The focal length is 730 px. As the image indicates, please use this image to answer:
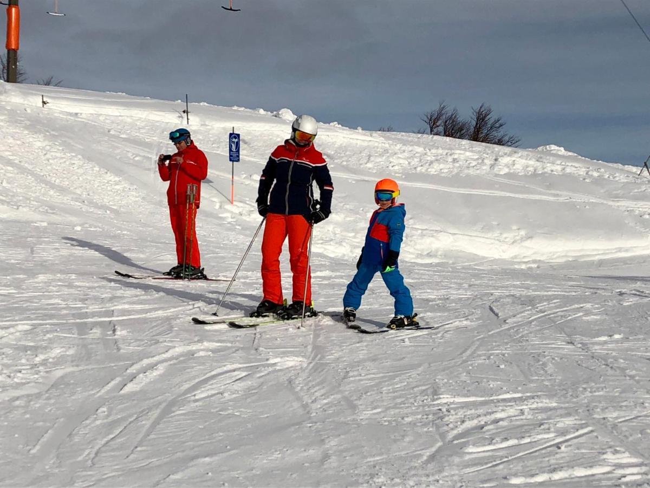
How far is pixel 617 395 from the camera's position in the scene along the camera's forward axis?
4.64m

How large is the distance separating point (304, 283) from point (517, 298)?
132 inches

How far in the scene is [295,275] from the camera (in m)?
7.01

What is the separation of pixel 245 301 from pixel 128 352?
2664 millimetres

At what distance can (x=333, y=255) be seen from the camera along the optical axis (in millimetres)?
15383

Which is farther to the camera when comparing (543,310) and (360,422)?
(543,310)

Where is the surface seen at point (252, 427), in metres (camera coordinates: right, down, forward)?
(-0.39, 0.98, 3.93)

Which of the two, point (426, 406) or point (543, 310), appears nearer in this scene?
point (426, 406)

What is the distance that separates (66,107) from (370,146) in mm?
10295

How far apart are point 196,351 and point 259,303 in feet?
7.55

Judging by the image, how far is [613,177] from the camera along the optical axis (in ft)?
78.2

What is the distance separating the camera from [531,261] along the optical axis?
56.9 feet

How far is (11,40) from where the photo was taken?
2827 cm

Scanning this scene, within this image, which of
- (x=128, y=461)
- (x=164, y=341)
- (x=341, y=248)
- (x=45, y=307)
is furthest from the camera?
(x=341, y=248)

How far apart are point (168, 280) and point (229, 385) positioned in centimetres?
492

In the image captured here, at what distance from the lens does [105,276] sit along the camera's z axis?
9336 millimetres

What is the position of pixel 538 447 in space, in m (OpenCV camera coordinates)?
(1.07, 1.02, 3.69)

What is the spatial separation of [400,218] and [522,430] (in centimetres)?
297

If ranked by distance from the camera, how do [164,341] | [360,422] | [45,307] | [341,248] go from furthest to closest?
[341,248] > [45,307] > [164,341] > [360,422]

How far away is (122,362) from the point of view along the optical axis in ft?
17.1

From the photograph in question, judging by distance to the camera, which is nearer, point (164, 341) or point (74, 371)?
point (74, 371)

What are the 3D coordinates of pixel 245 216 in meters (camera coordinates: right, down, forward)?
(-1.89, -0.65, 17.44)

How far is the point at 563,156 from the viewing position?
26.8 m
